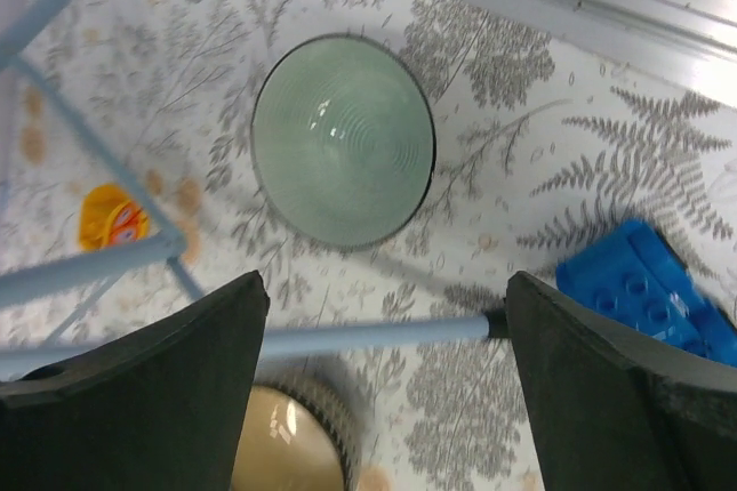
the green bowl at column 344, row 142 L/R = left
